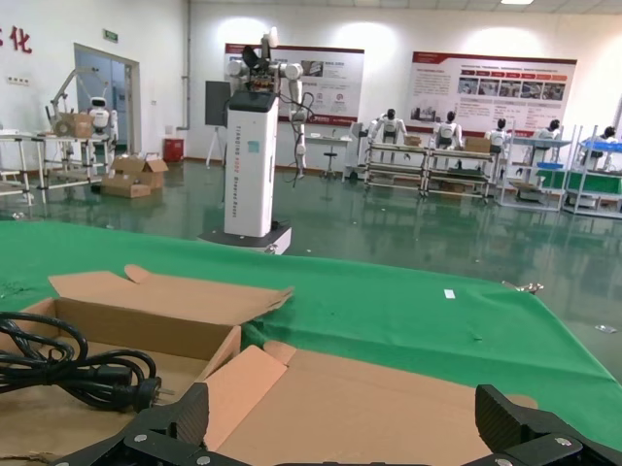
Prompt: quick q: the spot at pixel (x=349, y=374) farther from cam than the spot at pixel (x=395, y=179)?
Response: nope

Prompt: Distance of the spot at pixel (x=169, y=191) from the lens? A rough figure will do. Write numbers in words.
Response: five hundred seven centimetres

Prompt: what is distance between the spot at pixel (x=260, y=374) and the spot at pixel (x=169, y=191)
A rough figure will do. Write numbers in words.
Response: five hundred eight centimetres

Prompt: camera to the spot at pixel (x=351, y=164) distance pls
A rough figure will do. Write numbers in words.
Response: six hundred twenty-nine centimetres

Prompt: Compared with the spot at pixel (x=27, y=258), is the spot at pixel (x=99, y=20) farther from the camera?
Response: yep

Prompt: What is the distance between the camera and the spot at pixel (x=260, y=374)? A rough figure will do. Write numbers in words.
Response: forty centimetres

